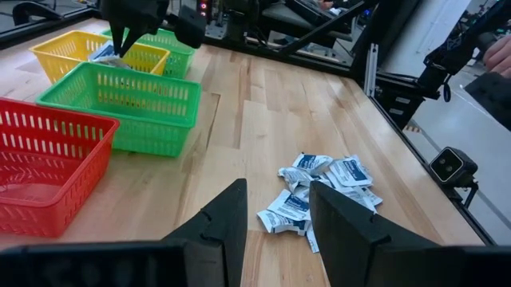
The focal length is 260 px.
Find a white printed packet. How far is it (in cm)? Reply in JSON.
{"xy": [277, 224], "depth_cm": 27.1}
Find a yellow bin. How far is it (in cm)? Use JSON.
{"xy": [72, 42], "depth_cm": 42.0}
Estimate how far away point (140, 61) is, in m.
0.461
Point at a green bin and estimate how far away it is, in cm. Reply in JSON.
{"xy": [152, 100], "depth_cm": 37.4}
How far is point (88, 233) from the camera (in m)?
0.226
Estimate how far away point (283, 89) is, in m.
0.584
